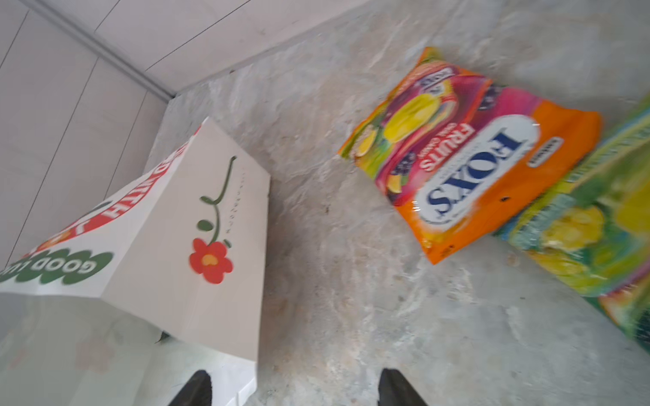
Say the depth of the spot at <323, 132>. Use a full sentence. Answer: In camera coordinates, the spot at <323, 132> has a depth of 38.3 centimetres.
Which is nearer to the camera, would you say: the spot at <506, 323> or the spot at <249, 25>? Use a full sentence. Answer: Looking at the spot at <506, 323> and the spot at <249, 25>, what sits nearer the lens is the spot at <506, 323>.
Can you see whether the spot at <551, 62> or the spot at <9, 8> is farther from the camera? Use a full sentence. Answer: Comparing the spot at <551, 62> with the spot at <9, 8>, the object at greater depth is the spot at <9, 8>.
Give me the depth of the spot at <63, 18>. Use a full sentence. Answer: The camera depth at the spot at <63, 18> is 59.3 centimetres.
